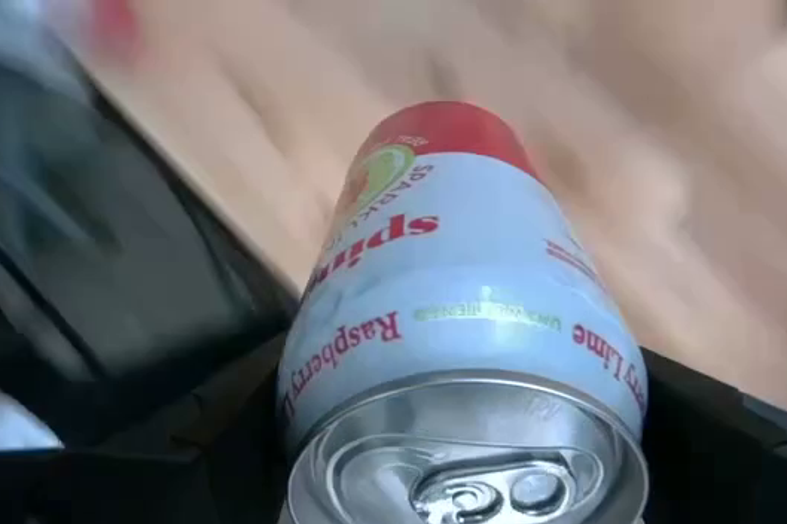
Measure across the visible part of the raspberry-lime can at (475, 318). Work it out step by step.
True size ≈ 5.5 cm
Opposite edges: (296, 318), (622, 318)
Size in pixels = 622 - 296 = 326 px
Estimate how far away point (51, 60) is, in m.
0.53
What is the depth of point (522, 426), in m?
0.07
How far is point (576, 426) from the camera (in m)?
0.07
